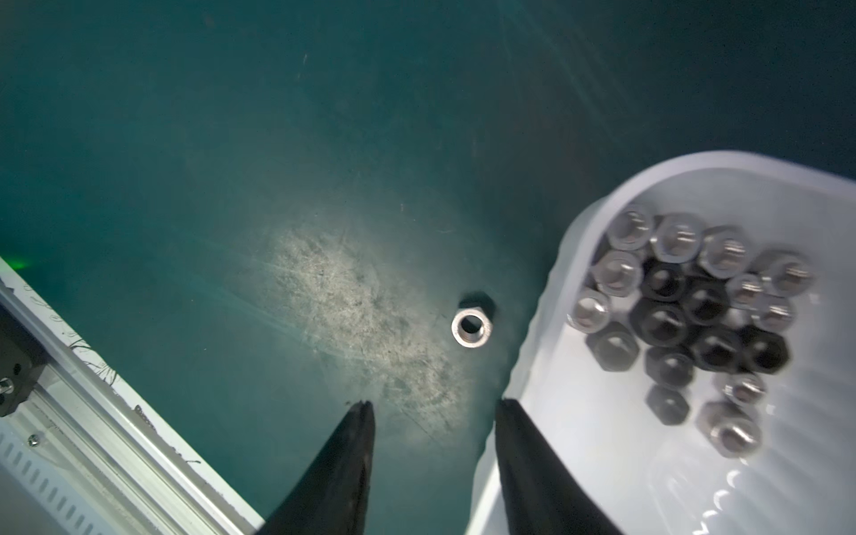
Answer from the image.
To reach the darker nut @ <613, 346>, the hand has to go right.
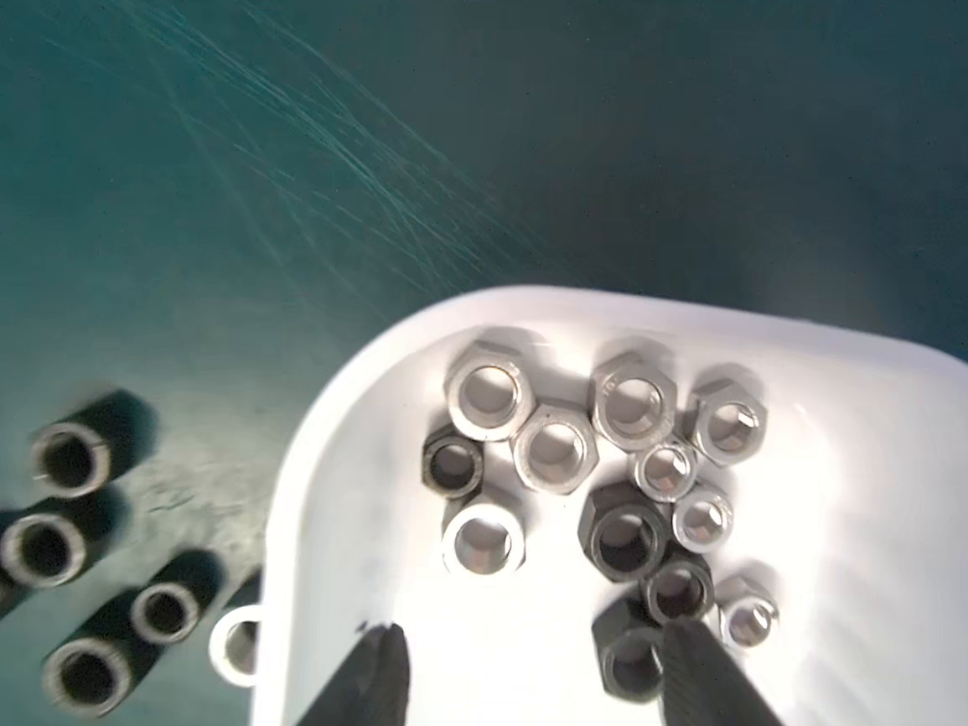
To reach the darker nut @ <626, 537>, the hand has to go right.
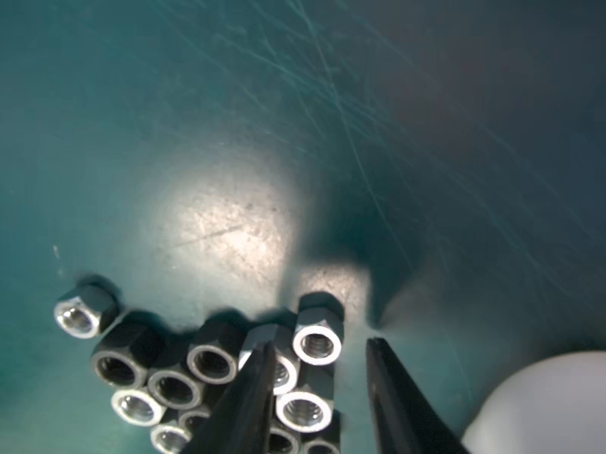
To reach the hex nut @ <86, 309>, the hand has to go left.
